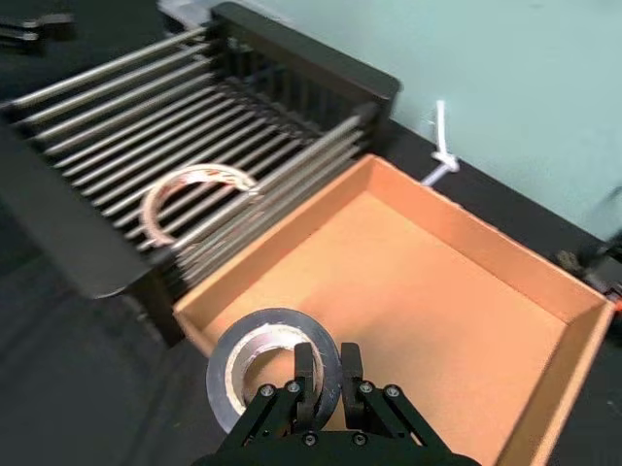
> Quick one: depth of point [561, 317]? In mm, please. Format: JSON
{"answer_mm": 276}
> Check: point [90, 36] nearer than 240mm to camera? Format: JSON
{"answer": false}
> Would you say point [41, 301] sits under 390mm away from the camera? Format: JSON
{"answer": true}
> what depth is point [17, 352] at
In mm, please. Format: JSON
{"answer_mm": 246}
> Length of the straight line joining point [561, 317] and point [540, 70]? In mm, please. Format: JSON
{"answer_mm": 190}
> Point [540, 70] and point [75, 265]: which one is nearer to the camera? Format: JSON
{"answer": "point [75, 265]"}
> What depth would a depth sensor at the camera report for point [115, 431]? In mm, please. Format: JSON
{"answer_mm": 221}
